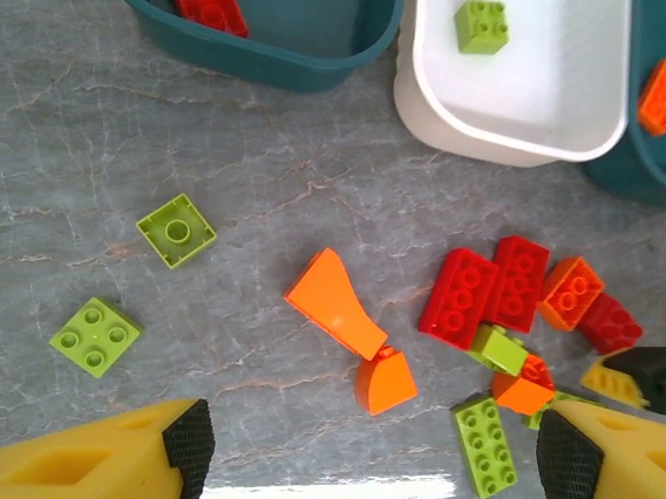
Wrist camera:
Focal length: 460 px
Operator: Which way would a fan aimed from the small orange wedge seen at column 385, row 380 at the flatter green square push the air, left or right as seen by the camera?
Robot: left
Operator: First claim: the orange brick seen at column 665, row 93 is closer to the camera than the flatter green square. Second claim: the flatter green square is closer to the camera than the orange brick seen at column 665, row 93. Which should be accepted, the first claim or the second claim?
Robot: the second claim
Operator: Which sits closer to the frame's right border: the small orange wedge seen at column 385, row 380 or the flatter green square?
Robot: the small orange wedge
Operator: With the camera turning leftward, would whatever is at the centre of the current view leave the shot earlier or later than the green square brick seen at column 96, row 335?
Robot: earlier
Operator: Suppose the orange brick seen at column 665, row 93 stays put and the longer orange wedge seen at column 335, row 319 is blown away from it. Would the longer orange wedge seen at column 335, row 319 drift to the right in the photo?
Robot: no
Operator: For the green square brick seen at column 96, row 335 to have a smaller x coordinate than the orange brick seen at column 665, row 93, which way must the x-axis increase across the image: right or left?
Robot: right
